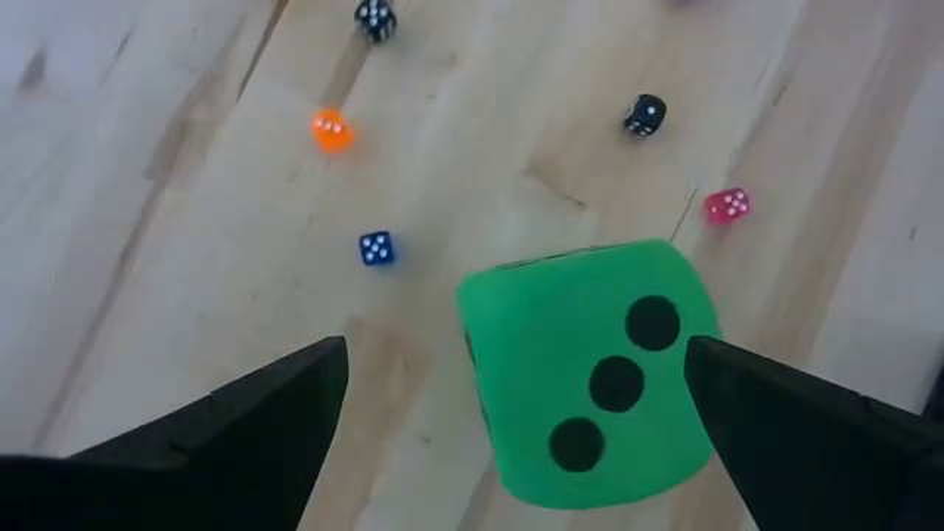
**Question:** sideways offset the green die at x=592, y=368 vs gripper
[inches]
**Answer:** 1.0 inches to the right.

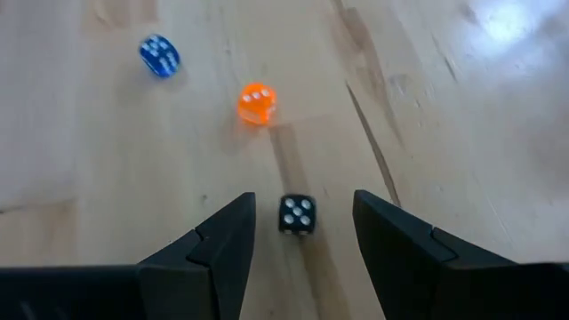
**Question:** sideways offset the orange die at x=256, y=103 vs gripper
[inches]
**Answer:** 0.9 inches to the left.

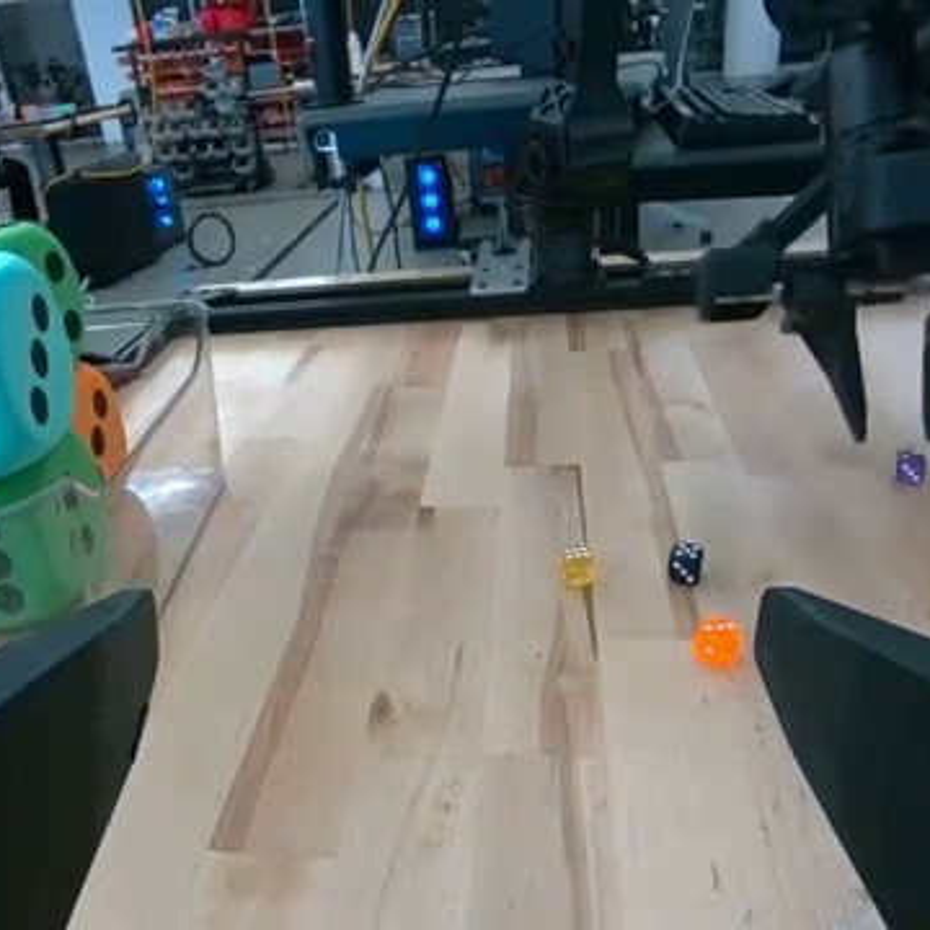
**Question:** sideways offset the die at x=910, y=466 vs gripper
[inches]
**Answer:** 10.1 inches to the right.

